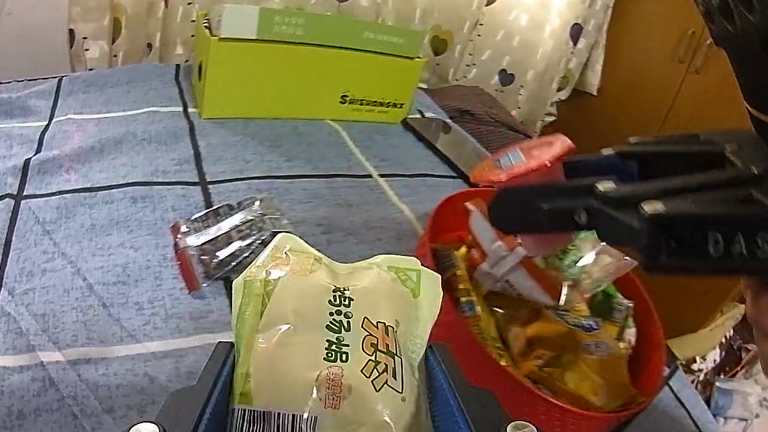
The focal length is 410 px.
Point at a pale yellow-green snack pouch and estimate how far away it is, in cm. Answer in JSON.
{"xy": [328, 404], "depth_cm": 9.5}
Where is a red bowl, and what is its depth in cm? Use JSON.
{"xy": [574, 428], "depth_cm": 18.6}
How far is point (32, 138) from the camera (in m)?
0.335
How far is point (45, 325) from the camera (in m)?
0.203
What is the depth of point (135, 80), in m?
0.464
